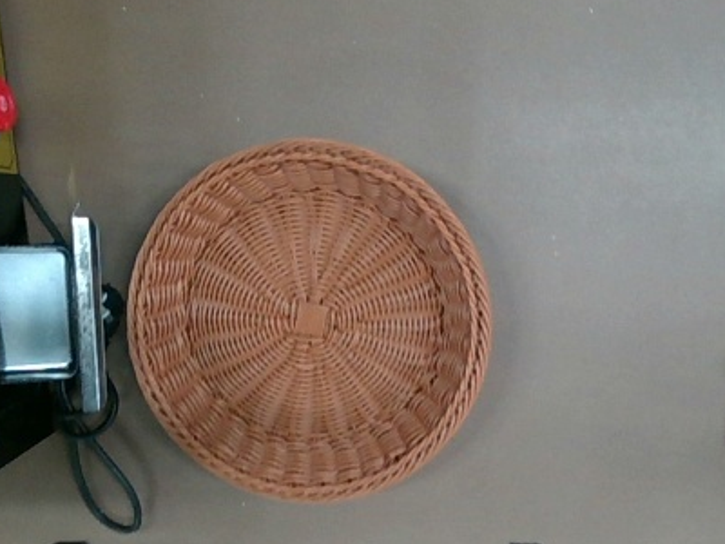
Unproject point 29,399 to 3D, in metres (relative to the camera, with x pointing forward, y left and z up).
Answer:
(0.574, 0.277, -0.106)

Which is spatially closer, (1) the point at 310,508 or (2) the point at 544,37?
(2) the point at 544,37

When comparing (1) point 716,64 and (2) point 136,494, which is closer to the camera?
(1) point 716,64

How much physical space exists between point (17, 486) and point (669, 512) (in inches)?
23.64

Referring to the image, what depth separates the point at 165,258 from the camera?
57.0 cm

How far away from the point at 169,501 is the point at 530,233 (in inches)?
15.93

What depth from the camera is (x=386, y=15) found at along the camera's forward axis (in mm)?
589

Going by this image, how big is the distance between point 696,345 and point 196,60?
0.49m

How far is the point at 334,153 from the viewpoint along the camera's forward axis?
54.4cm

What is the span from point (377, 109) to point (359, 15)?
76 millimetres

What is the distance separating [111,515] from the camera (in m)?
0.64

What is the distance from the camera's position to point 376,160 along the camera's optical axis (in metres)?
0.54

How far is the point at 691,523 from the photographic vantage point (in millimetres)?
618

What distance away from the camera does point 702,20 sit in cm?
58.0

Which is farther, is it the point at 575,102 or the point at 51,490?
the point at 51,490

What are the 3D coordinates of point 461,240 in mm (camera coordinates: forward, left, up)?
(543, -75, 23)

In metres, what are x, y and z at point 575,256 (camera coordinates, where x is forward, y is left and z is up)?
(0.600, -0.181, 0.012)

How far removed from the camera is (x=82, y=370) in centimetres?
53.9

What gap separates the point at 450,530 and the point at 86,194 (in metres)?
0.44

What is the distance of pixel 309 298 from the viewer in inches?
23.30

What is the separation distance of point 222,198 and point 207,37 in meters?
0.14
